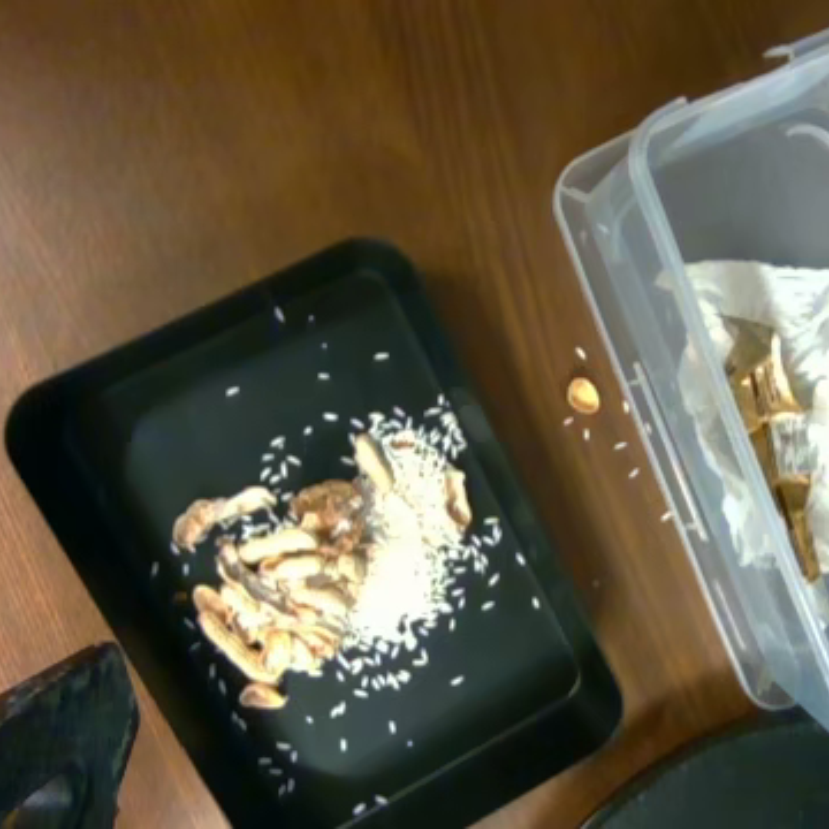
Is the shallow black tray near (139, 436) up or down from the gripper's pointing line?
down

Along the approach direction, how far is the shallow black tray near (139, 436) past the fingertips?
24.1 centimetres

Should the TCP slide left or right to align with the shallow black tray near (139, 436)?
left

